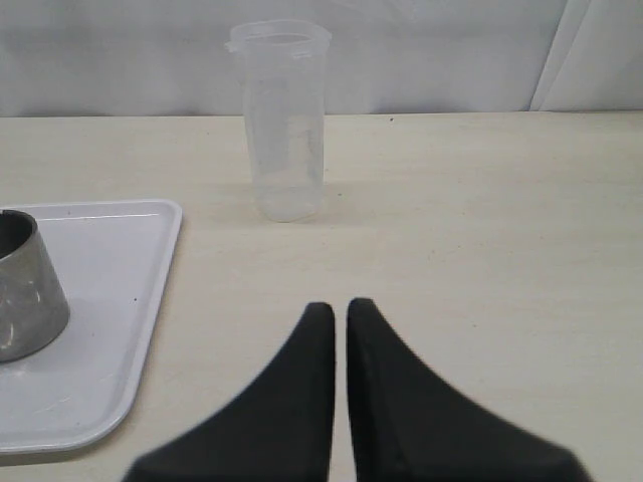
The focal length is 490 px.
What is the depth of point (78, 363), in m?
0.354
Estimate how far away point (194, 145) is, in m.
0.645
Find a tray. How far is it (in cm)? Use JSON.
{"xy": [70, 392], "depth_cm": 33.4}
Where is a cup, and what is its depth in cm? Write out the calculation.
Position in the image: (34, 308)
Edges: (35, 221), (35, 350)
Size in pixels = 350 - 221 = 129 px
Physical size ≈ 9.4 cm
Distance = focal length · physical size / size in pixels = 490 · 9.4 / 129 = 35.7 cm
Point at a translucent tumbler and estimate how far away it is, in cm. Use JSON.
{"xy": [279, 54], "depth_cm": 39.0}
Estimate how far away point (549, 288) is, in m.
0.417
